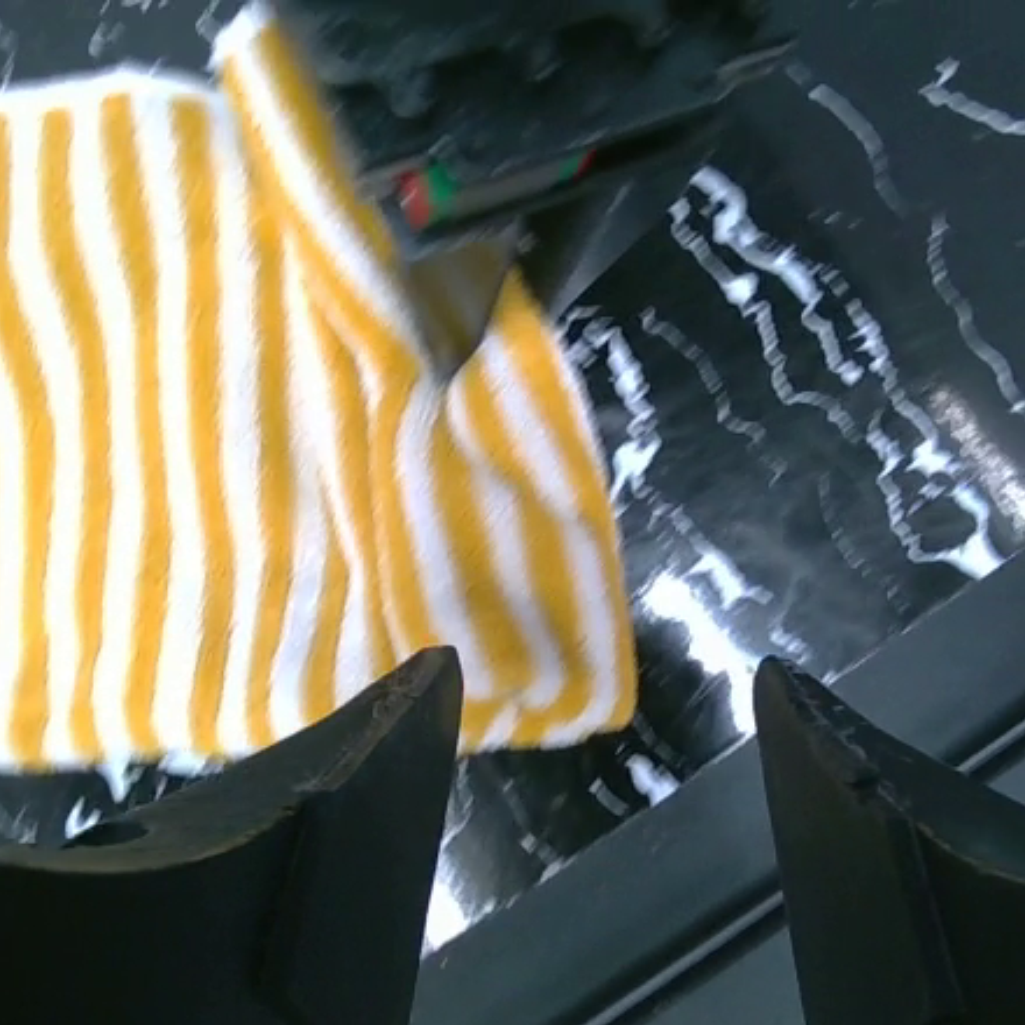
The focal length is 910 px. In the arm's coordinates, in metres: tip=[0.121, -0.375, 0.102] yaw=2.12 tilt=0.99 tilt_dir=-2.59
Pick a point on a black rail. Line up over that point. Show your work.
Black rail: pixel (988, 676)
Going straight down, the gripper lands at: (610, 683)
Error right in the picture ≈ 0.100 m
Error up in the picture ≈ 0.003 m
Picture right, in the arm's axes = (cos(yaw), sin(yaw)) = (cos(2.12), sin(2.12)) = (-0.522, 0.853)
Picture up, in the arm's axes = (-sin(yaw), cos(yaw)) = (-0.853, -0.522)
Move = error right × picture right + error up × picture up = 0.100 × (-0.522, 0.853) + 0.003 × (-0.853, -0.522) = (-0.055, 0.084) m
Target = tip + move = (0.121, -0.375) + (-0.055, 0.084) = (0.066, -0.291) m
Length of the move = √((-0.055)² + 0.084²) = 0.100 m
Lined up before moving (within 0.02 m)? 0.100 ≥ 0.02, so no
